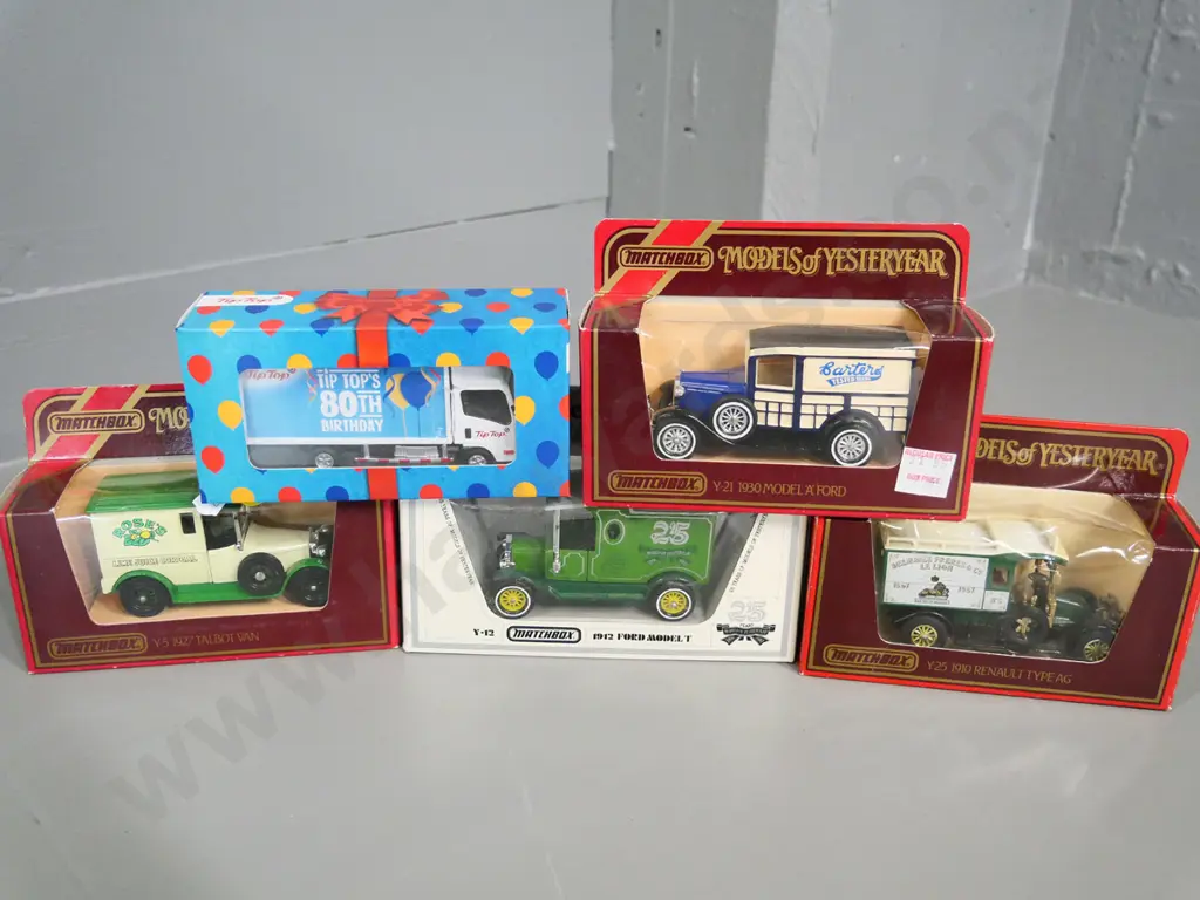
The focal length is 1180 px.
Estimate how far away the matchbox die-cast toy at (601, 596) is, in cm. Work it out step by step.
Edge pixels: (401, 573), (800, 586)
Real size ~ 17.0 cm
Apparent size = sqrt((800 - 401)**2 + (586 - 573)**2) = 399 px
Depth = focal length * real size / apparent size = 1180 * 17.0 / 399 = 50.3 cm
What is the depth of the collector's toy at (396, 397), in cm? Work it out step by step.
Edge pixels: (186, 399), (569, 394)
Real size ~ 15.4 cm
Apparent size = sqrt((569 - 186)**2 + (399 - 394)**2) = 383 px
Depth = focal length * real size / apparent size = 1180 * 15.4 / 383 = 47.4 cm
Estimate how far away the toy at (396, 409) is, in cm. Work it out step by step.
Edge pixels: (186, 397), (570, 387)
Real size ~ 15.5 cm
Apparent size = sqrt((570 - 186)**2 + (397 - 387)**2) = 384 px
Depth = focal length * real size / apparent size = 1180 * 15.5 / 384 = 47.6 cm
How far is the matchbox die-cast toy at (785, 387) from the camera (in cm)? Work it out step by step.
Edge pixels: (580, 369), (989, 369)
Real size ~ 16.0 cm
Apparent size = 989 - 580 = 409 px
Depth = focal length * real size / apparent size = 1180 * 16.0 / 409 = 46.2 cm
